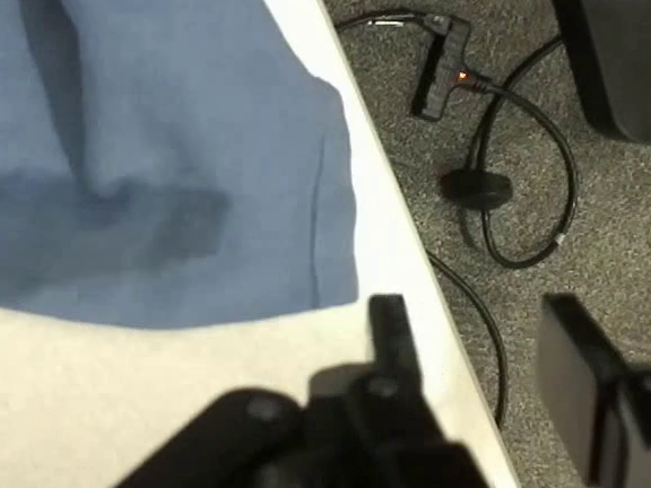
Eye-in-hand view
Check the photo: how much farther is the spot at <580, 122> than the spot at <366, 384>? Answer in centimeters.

approximately 114.4 cm

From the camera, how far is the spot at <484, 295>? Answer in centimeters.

approximately 127.3 cm

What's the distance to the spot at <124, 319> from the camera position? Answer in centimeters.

approximately 27.5 cm

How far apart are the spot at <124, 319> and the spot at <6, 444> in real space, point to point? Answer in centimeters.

approximately 5.7 cm

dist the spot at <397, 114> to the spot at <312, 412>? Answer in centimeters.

approximately 107.2 cm

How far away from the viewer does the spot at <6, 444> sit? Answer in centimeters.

approximately 27.4 cm

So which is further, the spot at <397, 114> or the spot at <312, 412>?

the spot at <397, 114>

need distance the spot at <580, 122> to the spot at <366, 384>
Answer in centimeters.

approximately 122.5 cm

